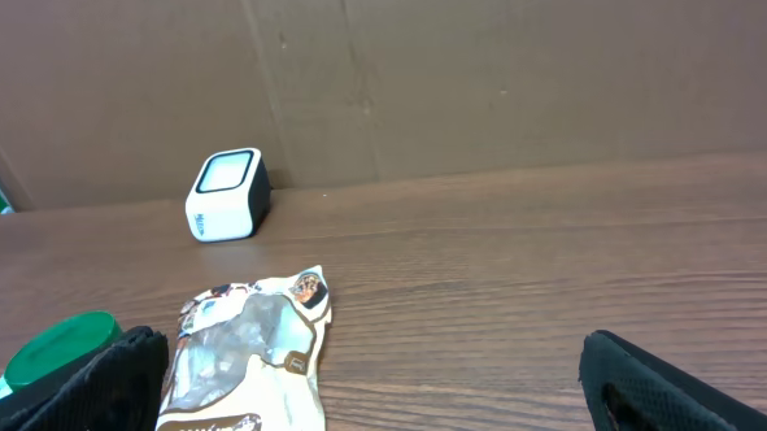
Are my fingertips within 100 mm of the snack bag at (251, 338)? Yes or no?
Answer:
no
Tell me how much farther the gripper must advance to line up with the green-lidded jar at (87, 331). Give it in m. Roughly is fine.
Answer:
0.15 m in the pointing direction.
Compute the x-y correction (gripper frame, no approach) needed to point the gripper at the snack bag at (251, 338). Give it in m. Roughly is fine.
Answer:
The sideways and vertical offset from the gripper's axis to the snack bag at (251, 338) is 0.11 m to the left and 0.18 m down.
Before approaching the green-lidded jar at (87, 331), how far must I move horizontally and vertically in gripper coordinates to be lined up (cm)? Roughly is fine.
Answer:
Move the gripper 21 cm to the left and 14 cm down.
